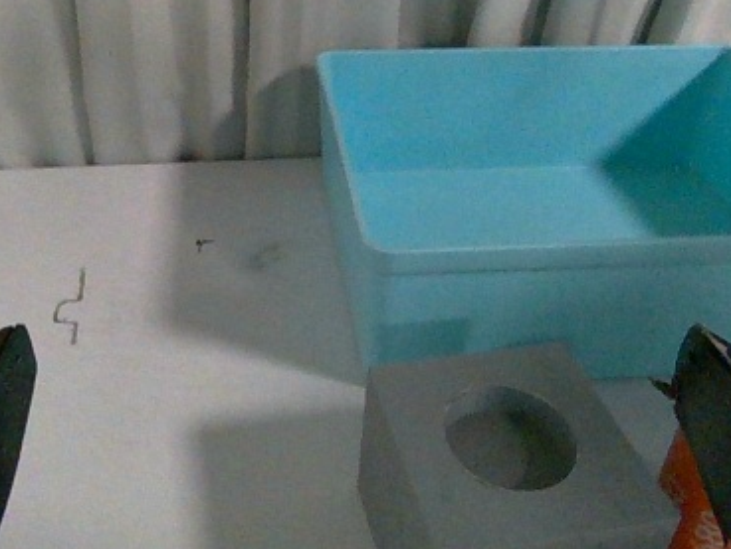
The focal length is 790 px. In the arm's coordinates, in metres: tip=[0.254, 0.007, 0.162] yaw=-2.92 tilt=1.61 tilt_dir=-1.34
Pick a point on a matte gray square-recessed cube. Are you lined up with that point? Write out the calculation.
Matte gray square-recessed cube: at (516, 512)
Going straight down, the gripper lands: below the image
Offset right in the image ≈ 0.083 m
Offset up in the image ≈ 0.108 m
Image right, in the arm's axes = (cos(yaw), sin(yaw)) = (cos(-2.92), sin(-2.92)) = (-0.976, -0.220)
Image up, in the arm's axes = (-sin(yaw), cos(yaw)) = (0.220, -0.976)
Move = offset right · image right + offset up · image up = 0.083 · (-0.976, -0.220) + 0.108 · (0.220, -0.976) = (-0.057, -0.124) m
Target = tip + move = (0.254, 0.007) + (-0.057, -0.124) = (0.197, -0.117) m
Distance to move = √((-0.057)² + (-0.124)²) = 0.136 m
Lined up (within 0.02 m)? 0.136 ≥ 0.02, so no
